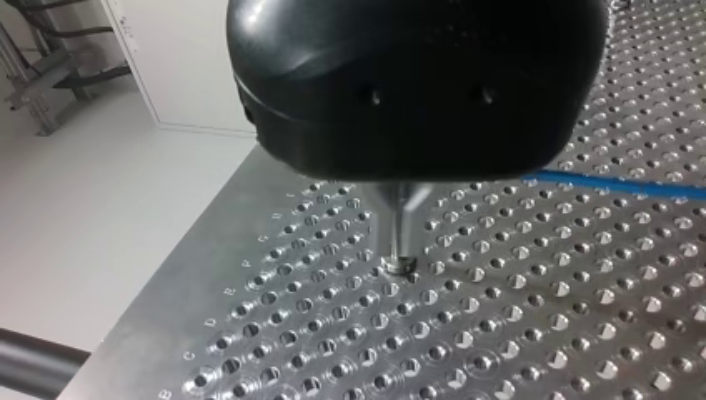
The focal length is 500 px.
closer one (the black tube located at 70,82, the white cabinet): the white cabinet
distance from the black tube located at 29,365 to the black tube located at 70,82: 189.8 centimeters
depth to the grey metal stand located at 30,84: 170.1 centimeters
